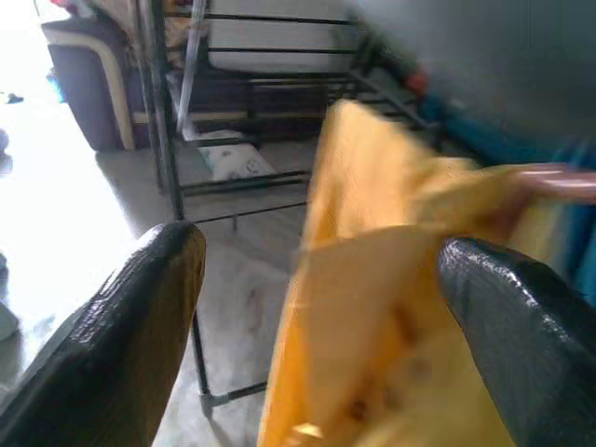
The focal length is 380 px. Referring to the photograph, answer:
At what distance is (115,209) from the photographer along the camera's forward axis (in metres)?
1.178

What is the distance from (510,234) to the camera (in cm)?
13.4

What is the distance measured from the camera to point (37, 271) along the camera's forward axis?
97.0 cm

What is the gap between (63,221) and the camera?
112.1 cm

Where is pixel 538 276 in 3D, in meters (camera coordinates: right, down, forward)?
(0.046, 0.010, 0.072)

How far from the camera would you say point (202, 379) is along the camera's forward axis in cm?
71.5

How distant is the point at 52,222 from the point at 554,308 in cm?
130.9

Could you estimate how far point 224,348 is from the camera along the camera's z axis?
2.826 ft

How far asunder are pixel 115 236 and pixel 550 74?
1.162 m

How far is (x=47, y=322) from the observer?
2.837ft

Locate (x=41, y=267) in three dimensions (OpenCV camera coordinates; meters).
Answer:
(-0.681, 0.119, 0.981)

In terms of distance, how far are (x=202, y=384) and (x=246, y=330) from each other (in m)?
0.201

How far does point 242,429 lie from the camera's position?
74.1 cm

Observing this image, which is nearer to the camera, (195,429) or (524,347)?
(524,347)

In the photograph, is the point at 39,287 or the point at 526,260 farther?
the point at 39,287

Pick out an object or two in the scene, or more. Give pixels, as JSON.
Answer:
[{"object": "yellow cloth", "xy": [391, 308]}]

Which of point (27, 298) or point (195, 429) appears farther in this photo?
point (27, 298)
